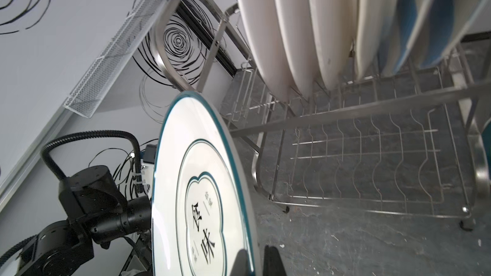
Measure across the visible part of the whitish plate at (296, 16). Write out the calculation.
Actual span ≈ 2.1 cm
Edges: (280, 28), (311, 24)
Apparent span = √((311 − 280)² + (28 − 24)²) = 31 px
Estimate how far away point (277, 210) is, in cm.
50.3
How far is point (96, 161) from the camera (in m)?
0.640
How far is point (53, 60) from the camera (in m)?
0.542
